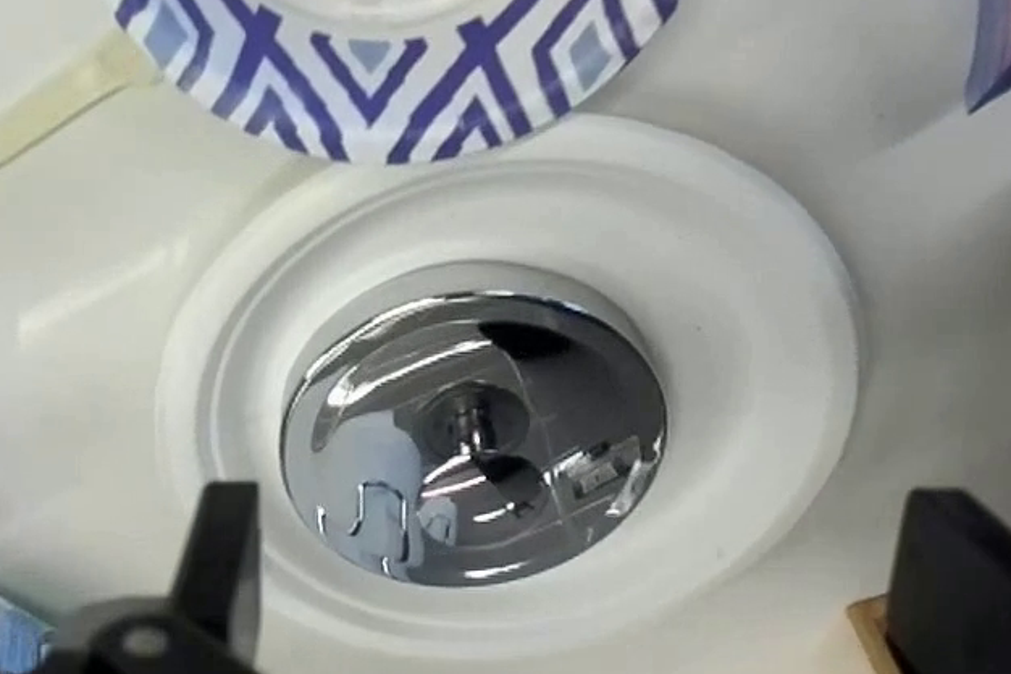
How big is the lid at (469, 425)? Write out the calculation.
True size: about 12.5 cm
Edges: (288, 406), (662, 446)
Size in the image = sqrt((662 - 288)^2 + (446 - 406)^2) = 376 px
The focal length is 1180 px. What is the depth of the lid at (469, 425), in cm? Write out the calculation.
Depth = focal length * true size / size in the image = 1180 * 12.5 / 376 = 39.2 cm
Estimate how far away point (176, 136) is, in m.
0.334
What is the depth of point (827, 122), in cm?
33.8
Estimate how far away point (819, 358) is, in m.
0.369
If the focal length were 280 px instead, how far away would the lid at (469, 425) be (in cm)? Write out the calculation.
Depth = focal length * true size / size in the image = 280 * 12.5 / 376 = 9.3 cm
